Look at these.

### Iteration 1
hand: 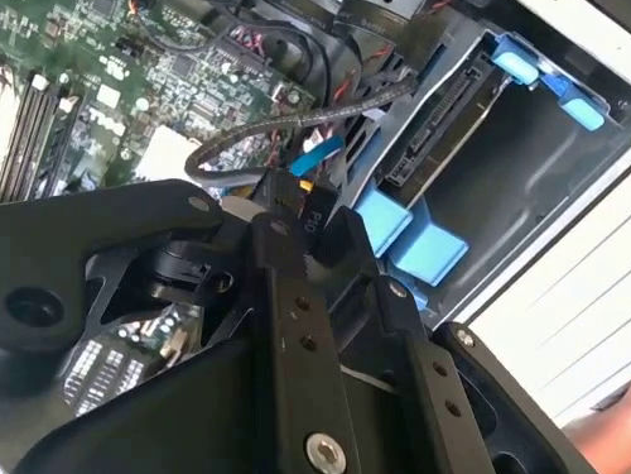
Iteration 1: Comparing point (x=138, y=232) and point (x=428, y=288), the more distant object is point (x=428, y=288).
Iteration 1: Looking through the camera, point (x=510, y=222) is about 9.1 inches away.

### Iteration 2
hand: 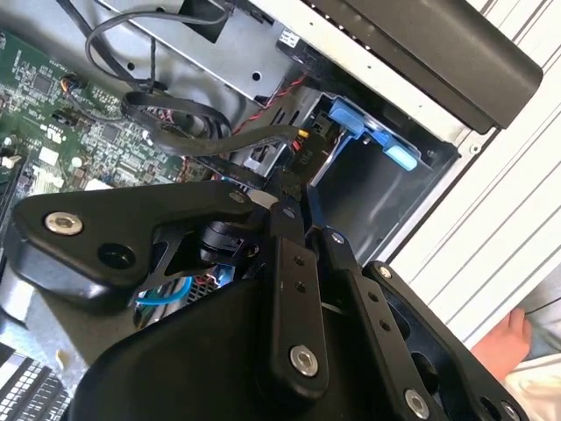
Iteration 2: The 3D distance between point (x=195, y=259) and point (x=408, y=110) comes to 4.1 inches.
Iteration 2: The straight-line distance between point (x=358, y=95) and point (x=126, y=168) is 8.6 inches.

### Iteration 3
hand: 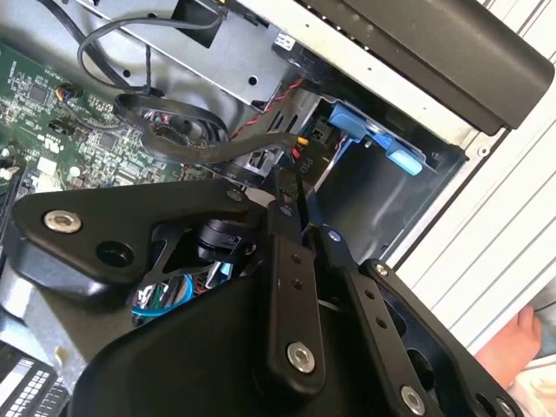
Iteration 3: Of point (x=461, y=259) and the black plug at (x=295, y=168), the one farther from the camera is point (x=461, y=259).
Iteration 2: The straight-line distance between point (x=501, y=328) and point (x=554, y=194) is 12.1 inches.
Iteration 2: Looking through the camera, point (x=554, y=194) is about 14.0 inches away.
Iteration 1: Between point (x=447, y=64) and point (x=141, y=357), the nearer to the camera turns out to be point (x=447, y=64).
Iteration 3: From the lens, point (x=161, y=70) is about 10.6 inches away.
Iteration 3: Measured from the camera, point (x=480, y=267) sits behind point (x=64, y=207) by 11.8 inches.
